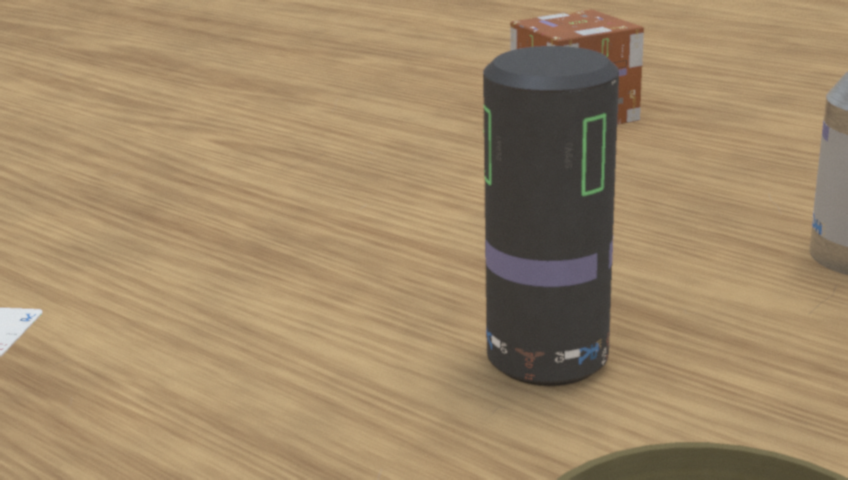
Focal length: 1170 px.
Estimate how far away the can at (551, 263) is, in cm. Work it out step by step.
Actual size ≈ 13.9 cm
Endpoints: (551, 46), (551, 385)
Size in the image = 385 - 46 = 339 px
Depth = focal length × actual size / size in the image = 1170 × 13.9 / 339 = 48.0 cm
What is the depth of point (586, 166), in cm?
45.0
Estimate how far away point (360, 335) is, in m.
0.538
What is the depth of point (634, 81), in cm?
79.5
